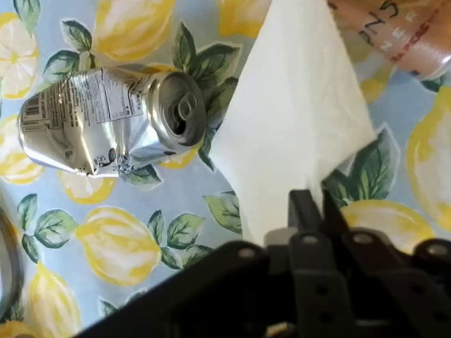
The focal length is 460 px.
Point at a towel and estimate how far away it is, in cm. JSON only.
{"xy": [294, 99], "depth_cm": 17.6}
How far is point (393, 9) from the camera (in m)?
0.229
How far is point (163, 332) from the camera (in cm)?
9.2
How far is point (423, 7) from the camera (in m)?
0.223
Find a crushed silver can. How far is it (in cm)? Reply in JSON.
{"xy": [103, 121], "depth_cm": 34.9}
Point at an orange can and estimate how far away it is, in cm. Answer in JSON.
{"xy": [403, 12], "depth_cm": 22.7}
